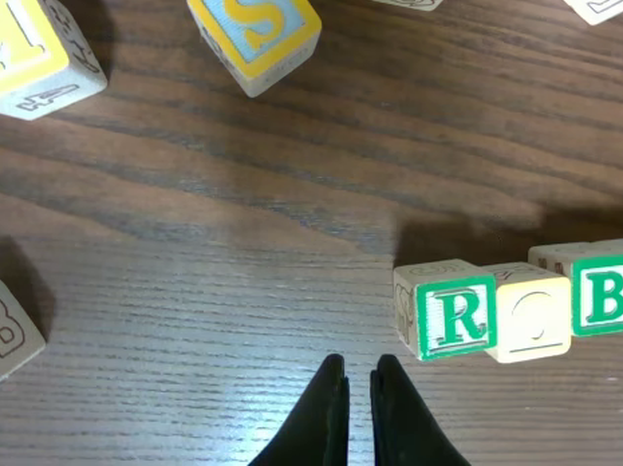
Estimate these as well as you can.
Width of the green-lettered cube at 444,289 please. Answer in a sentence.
That'd be about 3.6 cm.
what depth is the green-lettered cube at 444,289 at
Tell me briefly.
Approximately 15.0 cm.
